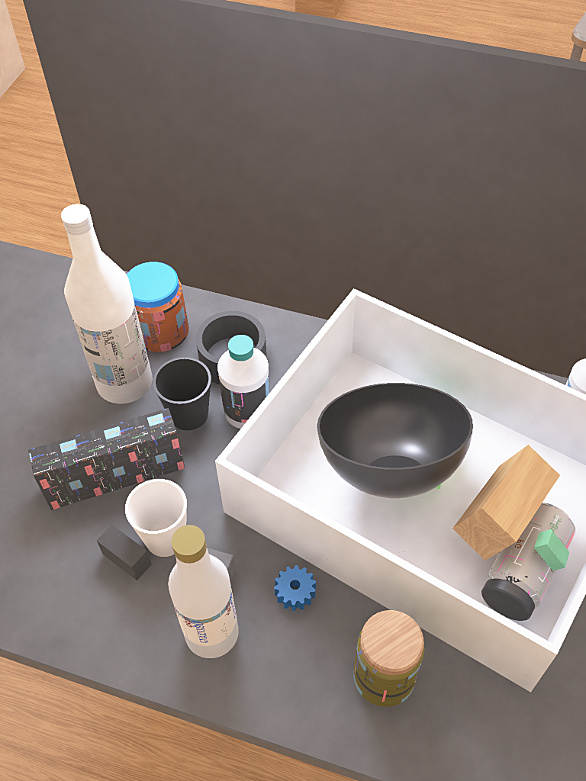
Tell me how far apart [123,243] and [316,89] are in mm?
621

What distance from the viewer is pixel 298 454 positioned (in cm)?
109.6

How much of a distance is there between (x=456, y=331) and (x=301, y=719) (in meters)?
0.964

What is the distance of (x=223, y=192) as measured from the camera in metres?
1.604

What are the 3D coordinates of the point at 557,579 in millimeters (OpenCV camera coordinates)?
(302, 216, 995)

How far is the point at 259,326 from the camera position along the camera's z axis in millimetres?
1162

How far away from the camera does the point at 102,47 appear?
143.0 centimetres

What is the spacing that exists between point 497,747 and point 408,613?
160 mm

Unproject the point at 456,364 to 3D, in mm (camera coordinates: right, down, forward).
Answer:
(204, -32, 1083)

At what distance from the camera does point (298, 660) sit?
94.8cm

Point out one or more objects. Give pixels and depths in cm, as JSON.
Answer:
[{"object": "cup", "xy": [157, 513], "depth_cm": 103.0}]

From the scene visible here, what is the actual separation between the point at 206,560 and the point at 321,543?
0.620ft

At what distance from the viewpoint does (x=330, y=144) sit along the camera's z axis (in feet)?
4.715

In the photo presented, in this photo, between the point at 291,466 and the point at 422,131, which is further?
the point at 422,131

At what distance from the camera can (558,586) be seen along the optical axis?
989 millimetres

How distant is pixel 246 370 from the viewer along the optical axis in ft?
3.411

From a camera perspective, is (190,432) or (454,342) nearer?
(454,342)

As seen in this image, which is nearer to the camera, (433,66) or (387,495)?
(387,495)
